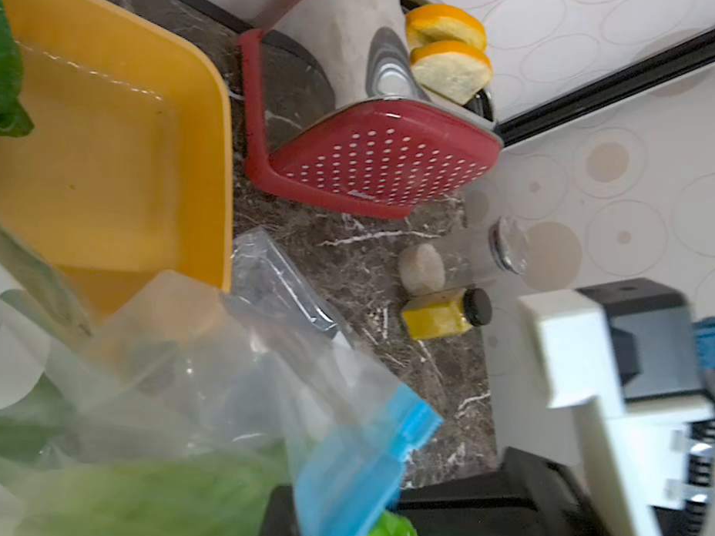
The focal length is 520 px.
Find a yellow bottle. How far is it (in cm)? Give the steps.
Pixel: (447, 312)
Endpoints: (405, 322), (490, 304)
Size in pixels = sqrt((490 - 405)**2 + (322 - 304)**2) = 87 px
Real size ~ 10.8 cm
Depth = focal length * real size / size in pixels = 520 * 10.8 / 87 = 64.6 cm
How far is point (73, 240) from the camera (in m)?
0.415
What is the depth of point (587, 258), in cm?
77.8
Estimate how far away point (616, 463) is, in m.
0.160
